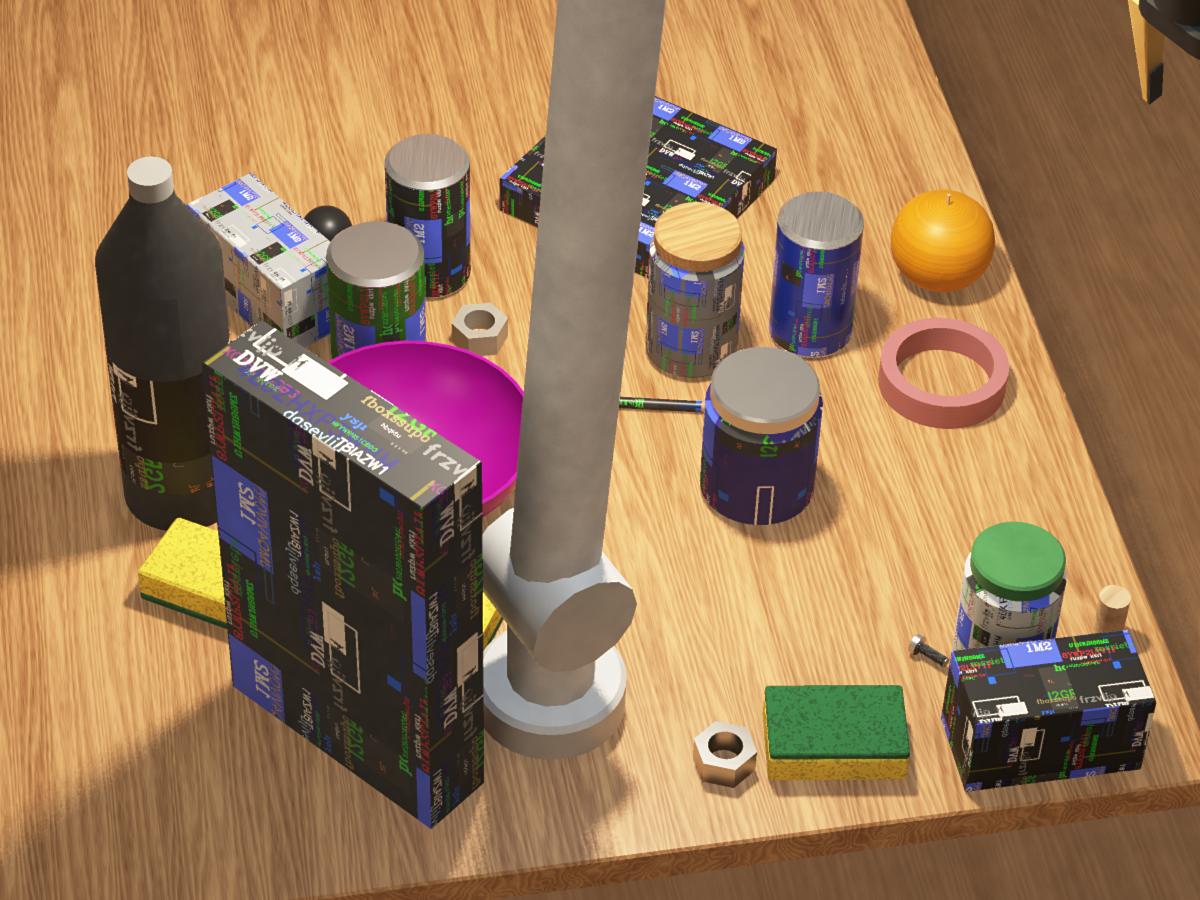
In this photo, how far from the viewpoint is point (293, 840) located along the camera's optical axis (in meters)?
2.089

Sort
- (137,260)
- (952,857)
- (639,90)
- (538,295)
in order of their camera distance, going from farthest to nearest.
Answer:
1. (952,857)
2. (137,260)
3. (538,295)
4. (639,90)

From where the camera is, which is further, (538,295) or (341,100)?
(341,100)

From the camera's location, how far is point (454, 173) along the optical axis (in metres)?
2.388

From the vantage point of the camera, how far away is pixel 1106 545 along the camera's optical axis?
2.296 m

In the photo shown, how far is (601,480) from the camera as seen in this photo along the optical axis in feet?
6.537

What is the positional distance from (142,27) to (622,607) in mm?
892

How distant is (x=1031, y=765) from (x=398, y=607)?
46.8cm

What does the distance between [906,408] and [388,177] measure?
43.7 centimetres

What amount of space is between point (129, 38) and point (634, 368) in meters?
0.592

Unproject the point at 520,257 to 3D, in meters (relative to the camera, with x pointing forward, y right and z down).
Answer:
(2.504, -0.064, -0.156)

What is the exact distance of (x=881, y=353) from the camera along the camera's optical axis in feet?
7.873

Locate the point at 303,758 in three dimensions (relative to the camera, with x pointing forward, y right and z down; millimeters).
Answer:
(2138, -205, 213)

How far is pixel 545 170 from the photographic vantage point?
1834 mm

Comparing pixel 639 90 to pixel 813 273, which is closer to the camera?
pixel 639 90

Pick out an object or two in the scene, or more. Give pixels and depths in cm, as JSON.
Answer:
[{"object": "sponge", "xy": [835, 732], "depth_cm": 212.7}, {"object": "can", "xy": [433, 206], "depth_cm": 239.3}]

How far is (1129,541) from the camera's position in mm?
3339

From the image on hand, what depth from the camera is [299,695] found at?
211.9 cm
